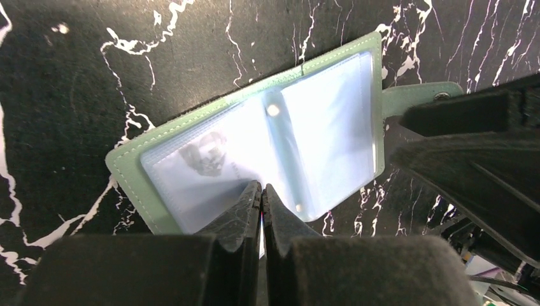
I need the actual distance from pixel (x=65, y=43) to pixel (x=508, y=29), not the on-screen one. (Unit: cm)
33.8 cm
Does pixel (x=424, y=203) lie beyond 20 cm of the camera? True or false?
true
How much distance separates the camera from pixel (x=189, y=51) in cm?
11.7 cm
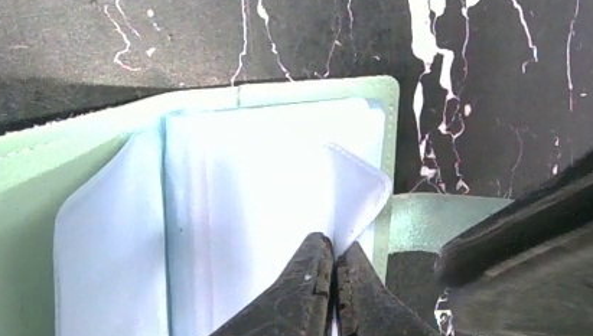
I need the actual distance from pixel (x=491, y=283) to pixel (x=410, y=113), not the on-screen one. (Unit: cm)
7.5 cm
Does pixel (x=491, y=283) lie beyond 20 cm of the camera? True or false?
false
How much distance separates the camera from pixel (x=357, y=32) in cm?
19.1 cm
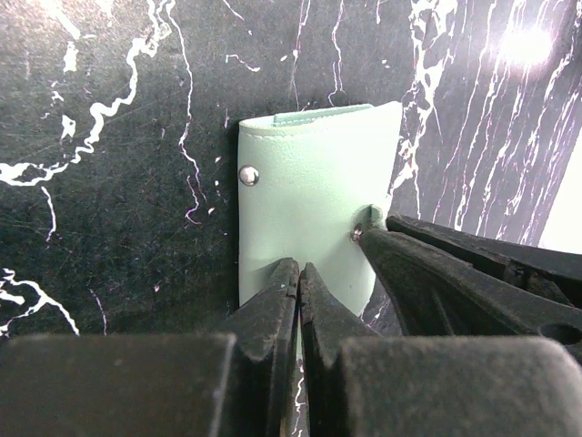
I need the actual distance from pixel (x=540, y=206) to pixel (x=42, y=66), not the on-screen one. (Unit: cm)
58.7 cm
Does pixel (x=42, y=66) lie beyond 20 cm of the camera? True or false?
false
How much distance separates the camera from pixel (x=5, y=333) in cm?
9.6 cm
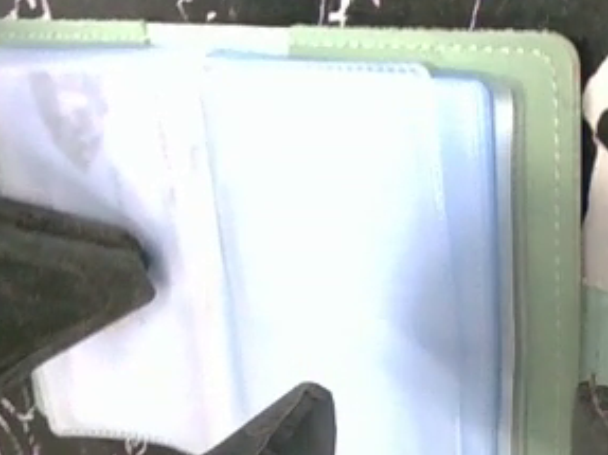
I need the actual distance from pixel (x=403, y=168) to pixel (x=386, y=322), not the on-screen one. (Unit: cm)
3.1 cm
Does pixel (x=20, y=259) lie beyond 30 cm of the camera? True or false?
false
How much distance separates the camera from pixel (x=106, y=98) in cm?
21.1 cm
